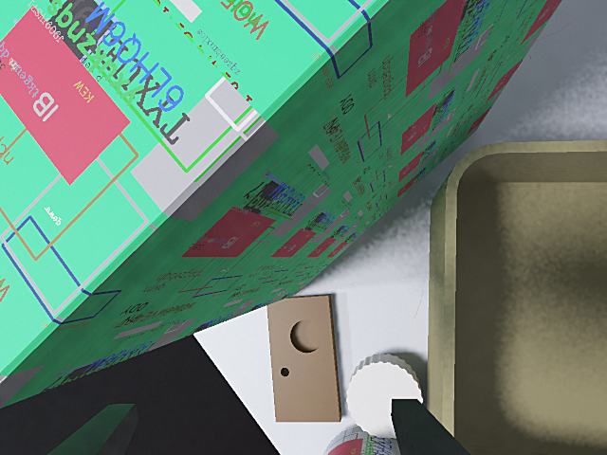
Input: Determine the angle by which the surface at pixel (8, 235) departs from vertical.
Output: 90°
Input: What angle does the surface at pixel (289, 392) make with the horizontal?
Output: 0°
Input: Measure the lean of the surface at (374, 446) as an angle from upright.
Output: 0°
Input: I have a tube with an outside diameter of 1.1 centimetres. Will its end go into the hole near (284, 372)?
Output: no
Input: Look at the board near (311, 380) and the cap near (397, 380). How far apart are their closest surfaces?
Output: 0.7 centimetres
